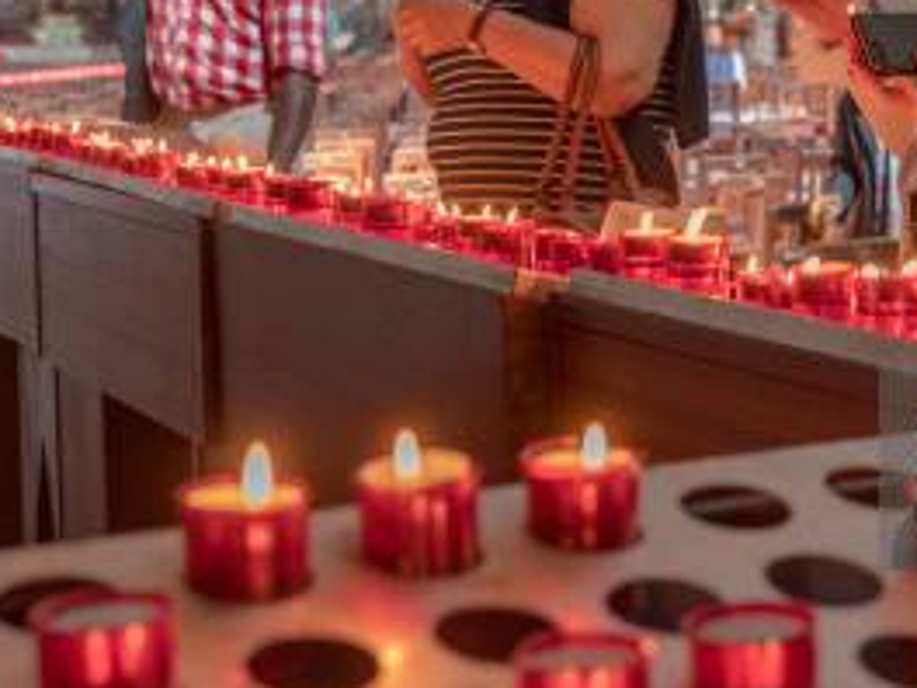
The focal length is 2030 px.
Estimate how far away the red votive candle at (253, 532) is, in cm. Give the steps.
Endpoints: (251, 441), (251, 603)
Actual size ≈ 10.1 cm
Size in pixels = 603 - 441 = 162 px
Distance = focal length × actual size / size in pixels = 2030 × 10.1 / 162 = 126.6 cm
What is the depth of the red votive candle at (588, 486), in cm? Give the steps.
Endpoints: (590, 422), (590, 553)
Actual size ≈ 8.8 cm
Size in pixels = 553 - 422 = 131 px
Distance = focal length × actual size / size in pixels = 2030 × 8.8 / 131 = 136.4 cm
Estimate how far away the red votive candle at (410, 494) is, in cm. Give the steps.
Endpoints: (412, 429), (413, 579)
Actual size ≈ 9.7 cm
Size in pixels = √((413 - 412)² + (579 - 429)²) = 150 px
Distance = focal length × actual size / size in pixels = 2030 × 9.7 / 150 = 131.3 cm
